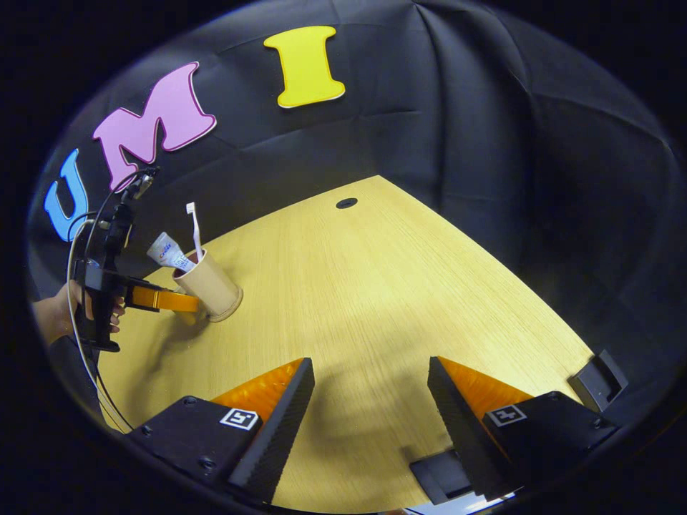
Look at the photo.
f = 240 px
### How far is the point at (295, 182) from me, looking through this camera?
592 mm.

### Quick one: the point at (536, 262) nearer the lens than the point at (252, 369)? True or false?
False.

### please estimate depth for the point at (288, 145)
512 mm.

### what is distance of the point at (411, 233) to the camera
371 mm.

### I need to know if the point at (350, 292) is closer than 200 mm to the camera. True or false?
False.

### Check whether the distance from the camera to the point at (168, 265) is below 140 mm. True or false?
False.

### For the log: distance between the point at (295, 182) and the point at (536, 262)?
682 mm.

